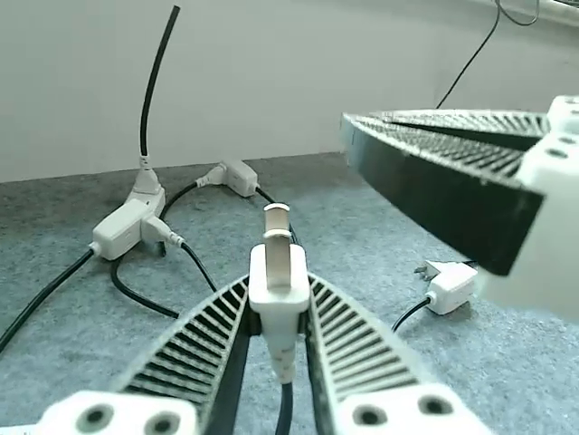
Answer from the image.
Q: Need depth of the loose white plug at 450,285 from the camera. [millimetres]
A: Close to 325 millimetres.
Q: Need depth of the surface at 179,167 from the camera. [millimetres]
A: Close to 491 millimetres.
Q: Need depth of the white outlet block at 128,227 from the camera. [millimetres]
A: Close to 316 millimetres.
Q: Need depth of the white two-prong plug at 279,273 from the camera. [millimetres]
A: Close to 112 millimetres.
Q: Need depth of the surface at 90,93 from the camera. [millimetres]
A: Close to 400 millimetres.
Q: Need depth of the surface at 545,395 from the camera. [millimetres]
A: Close to 280 millimetres.
